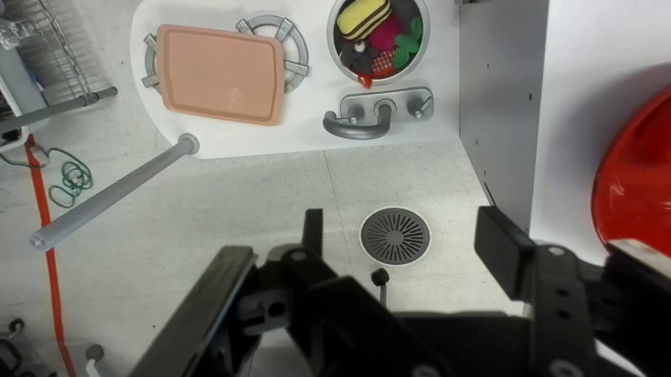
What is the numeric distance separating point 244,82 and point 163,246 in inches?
43.31

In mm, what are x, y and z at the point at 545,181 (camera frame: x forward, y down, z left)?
(294, -5, -161)

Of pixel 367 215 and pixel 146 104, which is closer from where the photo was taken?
pixel 146 104

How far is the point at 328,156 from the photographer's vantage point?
124.9cm

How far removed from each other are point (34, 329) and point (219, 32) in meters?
2.056

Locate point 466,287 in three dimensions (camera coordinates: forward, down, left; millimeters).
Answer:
(1386, 360, -476)

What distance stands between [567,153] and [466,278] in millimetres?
1181

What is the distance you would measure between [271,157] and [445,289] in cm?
78.7

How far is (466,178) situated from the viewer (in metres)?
1.210

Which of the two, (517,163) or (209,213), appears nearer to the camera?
(517,163)

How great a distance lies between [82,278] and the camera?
169.5 centimetres

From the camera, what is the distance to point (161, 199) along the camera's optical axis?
143.5 cm

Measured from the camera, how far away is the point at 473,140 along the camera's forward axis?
52.8 centimetres

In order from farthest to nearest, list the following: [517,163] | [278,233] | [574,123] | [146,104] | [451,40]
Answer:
[278,233]
[146,104]
[451,40]
[517,163]
[574,123]

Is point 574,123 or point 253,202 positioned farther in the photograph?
point 253,202

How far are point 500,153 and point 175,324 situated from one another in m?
0.361

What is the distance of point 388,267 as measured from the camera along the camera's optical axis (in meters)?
1.406

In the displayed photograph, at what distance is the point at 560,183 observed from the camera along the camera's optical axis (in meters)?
0.295

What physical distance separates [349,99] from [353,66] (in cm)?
5.7

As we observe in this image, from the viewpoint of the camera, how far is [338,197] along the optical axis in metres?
1.311

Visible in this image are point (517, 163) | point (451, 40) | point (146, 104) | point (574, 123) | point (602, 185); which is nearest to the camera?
point (602, 185)

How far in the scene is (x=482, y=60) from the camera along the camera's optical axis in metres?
0.444

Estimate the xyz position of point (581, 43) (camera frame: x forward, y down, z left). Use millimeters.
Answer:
(251, -95, -161)
